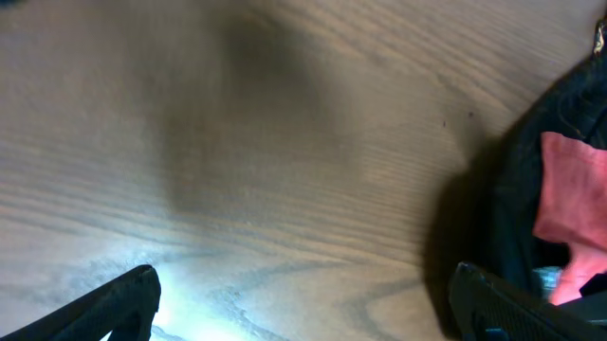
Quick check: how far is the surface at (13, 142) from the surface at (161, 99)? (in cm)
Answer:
They're about 9.1 cm apart.
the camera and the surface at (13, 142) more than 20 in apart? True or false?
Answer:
False.
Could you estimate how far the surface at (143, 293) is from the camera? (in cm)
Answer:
About 8.8 cm from the camera.
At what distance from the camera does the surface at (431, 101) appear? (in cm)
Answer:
It's 30.1 cm away.
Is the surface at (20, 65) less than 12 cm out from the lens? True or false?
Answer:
False.
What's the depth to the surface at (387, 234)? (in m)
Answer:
That's 0.278 m.
